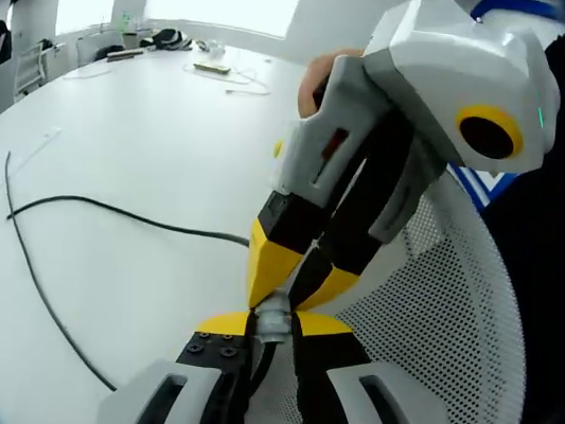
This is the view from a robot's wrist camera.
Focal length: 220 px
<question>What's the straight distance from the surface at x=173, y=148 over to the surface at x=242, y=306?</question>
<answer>About 322 mm, straight-line.</answer>
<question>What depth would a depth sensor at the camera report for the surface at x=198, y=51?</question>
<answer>Approximately 1067 mm.</answer>
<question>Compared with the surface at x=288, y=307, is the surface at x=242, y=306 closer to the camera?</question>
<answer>No</answer>
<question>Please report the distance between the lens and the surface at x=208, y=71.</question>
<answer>Close to 784 mm.</answer>
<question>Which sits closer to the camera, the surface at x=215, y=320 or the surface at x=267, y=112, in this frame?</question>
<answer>The nearer one is the surface at x=215, y=320.</answer>
